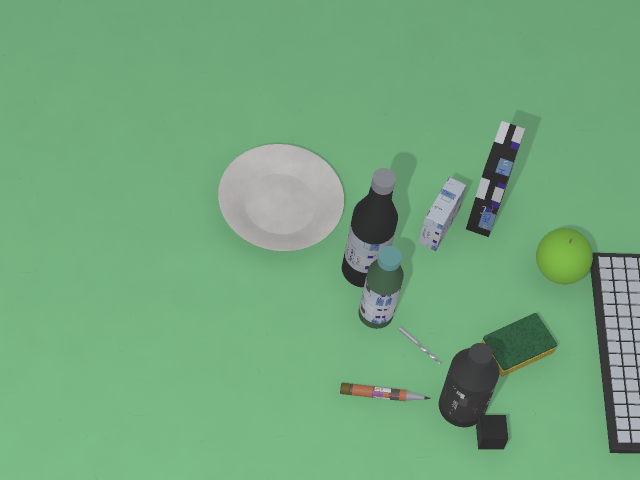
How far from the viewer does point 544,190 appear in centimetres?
284.5

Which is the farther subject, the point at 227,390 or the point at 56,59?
the point at 56,59

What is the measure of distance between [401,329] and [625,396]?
31.1cm

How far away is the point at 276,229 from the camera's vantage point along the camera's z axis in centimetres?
276.4

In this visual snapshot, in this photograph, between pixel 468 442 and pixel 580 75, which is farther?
pixel 580 75

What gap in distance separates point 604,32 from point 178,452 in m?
0.943

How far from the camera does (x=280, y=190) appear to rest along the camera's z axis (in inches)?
110.14

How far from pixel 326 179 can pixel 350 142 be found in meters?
0.085

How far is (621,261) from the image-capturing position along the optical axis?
277.6 centimetres

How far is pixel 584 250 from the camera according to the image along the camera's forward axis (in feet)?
8.930

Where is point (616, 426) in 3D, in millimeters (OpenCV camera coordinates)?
(391, 246, 2646)

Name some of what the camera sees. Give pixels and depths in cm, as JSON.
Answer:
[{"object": "block", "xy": [492, 432], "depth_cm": 260.1}]

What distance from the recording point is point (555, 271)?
8.926 ft

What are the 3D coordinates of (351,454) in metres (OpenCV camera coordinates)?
(0.041, 0.279, 2.604)

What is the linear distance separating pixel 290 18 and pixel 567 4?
1.387ft

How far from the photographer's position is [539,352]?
8.796 feet

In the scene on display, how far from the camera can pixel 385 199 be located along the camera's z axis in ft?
8.435

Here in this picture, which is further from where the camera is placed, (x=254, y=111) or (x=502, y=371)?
(x=254, y=111)
